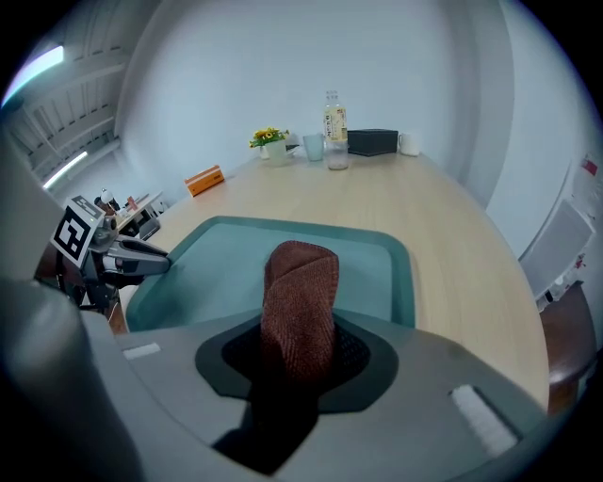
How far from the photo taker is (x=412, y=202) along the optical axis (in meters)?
0.22

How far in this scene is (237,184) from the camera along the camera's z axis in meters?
0.46

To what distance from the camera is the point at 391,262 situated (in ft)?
0.46

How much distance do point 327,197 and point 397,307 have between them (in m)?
0.23

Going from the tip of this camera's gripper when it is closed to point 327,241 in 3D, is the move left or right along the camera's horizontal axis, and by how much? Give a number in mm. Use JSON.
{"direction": "right", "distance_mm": 40}

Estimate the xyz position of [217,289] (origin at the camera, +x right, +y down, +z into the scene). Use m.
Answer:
(-0.102, 0.063, 0.151)

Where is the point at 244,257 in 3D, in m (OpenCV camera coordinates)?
(-0.078, 0.027, 0.184)

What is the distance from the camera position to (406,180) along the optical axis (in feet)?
0.95

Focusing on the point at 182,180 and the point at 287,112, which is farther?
the point at 182,180

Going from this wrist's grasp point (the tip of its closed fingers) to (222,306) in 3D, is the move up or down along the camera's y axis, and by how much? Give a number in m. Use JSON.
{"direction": "down", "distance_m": 0.022}

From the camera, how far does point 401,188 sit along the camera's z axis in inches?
10.24

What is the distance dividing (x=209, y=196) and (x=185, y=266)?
0.34m

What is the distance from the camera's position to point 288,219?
23.6 centimetres

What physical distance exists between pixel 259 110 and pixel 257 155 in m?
0.31

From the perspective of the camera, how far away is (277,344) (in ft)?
0.22

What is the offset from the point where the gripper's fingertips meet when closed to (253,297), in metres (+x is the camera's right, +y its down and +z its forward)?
(-0.043, 0.009, 0.032)

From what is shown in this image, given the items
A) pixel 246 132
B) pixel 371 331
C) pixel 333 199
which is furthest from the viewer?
pixel 246 132

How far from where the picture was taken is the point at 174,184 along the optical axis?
5.072 feet

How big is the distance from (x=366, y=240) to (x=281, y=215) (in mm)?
152

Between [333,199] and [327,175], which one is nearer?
[333,199]

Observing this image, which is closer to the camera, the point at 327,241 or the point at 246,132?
the point at 327,241

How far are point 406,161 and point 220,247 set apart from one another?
24.60 inches

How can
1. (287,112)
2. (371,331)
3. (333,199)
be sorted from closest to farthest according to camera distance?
(371,331) < (333,199) < (287,112)

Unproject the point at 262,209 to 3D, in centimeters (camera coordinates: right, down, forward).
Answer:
(-8.1, -5.8, 28.2)

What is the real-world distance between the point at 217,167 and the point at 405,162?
0.74 meters

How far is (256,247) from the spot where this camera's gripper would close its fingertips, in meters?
0.11

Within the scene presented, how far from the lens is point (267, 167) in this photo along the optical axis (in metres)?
0.58
